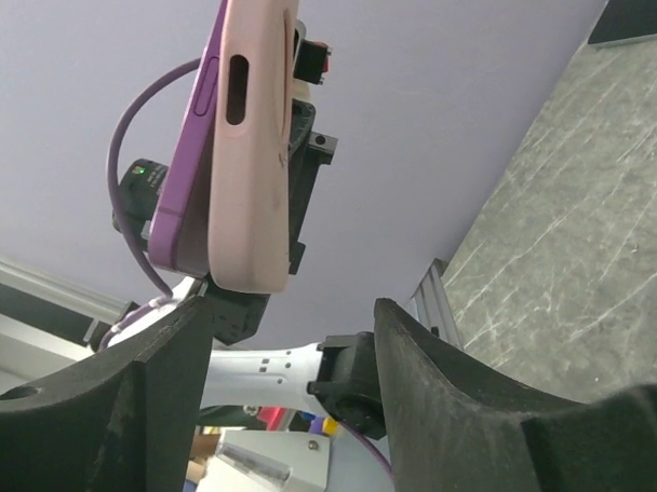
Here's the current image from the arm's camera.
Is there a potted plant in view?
No, there is no potted plant in view.
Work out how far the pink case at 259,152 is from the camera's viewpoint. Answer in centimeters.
12.2 centimetres.
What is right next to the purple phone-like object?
A pale pink phone-like case is right next to it.
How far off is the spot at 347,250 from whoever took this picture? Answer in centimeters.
74.5 centimetres.
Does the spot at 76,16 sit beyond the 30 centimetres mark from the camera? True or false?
True.
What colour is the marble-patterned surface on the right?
Greenish grey
